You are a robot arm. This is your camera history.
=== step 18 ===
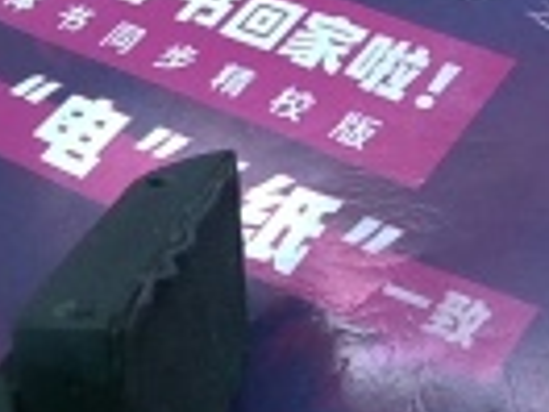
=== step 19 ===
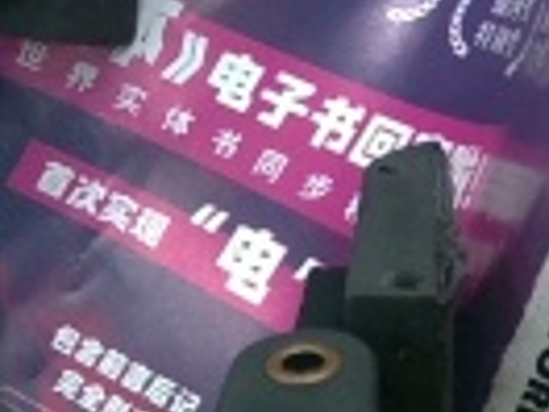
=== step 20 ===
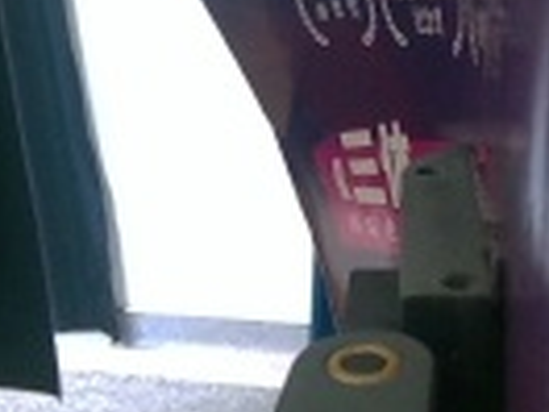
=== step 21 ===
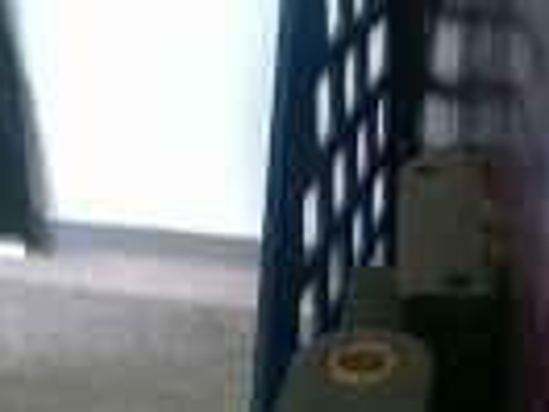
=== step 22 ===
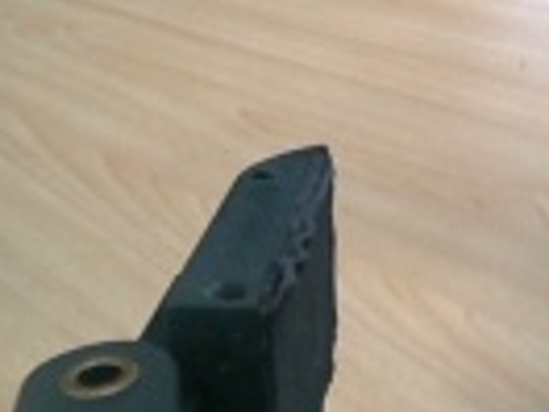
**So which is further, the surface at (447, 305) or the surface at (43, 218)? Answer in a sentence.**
The surface at (43, 218) is farther.

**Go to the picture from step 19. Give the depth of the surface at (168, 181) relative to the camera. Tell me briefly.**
Looks like 0.164 m.

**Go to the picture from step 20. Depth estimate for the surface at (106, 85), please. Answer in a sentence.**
I'd say 1.928 m.

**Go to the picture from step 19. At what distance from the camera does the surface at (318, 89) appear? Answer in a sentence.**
I'd estimate 0.157 m.

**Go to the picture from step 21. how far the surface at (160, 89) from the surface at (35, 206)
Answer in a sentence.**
That's roughly 0.396 m.

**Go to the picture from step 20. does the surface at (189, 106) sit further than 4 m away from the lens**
No.

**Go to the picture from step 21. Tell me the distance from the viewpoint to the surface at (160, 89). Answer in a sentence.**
I'd estimate 1.763 m.

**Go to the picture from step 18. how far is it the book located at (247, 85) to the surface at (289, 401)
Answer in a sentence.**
My estimate is 0.045 m.

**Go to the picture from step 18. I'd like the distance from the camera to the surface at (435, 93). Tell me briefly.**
Maybe 0.116 m.

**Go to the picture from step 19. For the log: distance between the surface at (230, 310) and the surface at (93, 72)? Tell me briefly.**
Looks like 0.047 m.

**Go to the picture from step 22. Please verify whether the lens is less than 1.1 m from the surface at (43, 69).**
Yes.

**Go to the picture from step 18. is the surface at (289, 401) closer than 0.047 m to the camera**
No.

